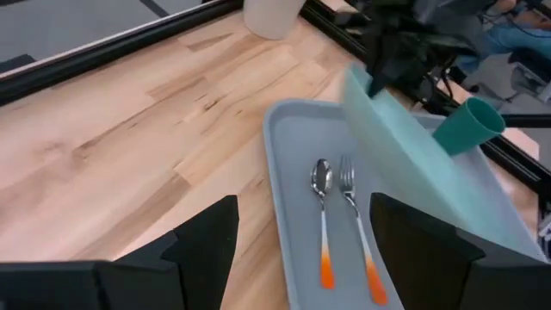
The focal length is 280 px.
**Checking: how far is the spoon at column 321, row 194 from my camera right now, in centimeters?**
The depth is 40.0 centimeters.

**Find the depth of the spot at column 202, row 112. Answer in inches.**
Estimated at 16.4 inches.

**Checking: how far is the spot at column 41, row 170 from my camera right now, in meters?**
Roughly 0.306 meters.

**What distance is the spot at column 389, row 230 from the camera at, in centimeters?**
9.1 centimeters or so.

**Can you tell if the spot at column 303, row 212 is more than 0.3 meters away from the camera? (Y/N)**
Y.

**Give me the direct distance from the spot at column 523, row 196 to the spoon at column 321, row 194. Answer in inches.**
About 18.5 inches.

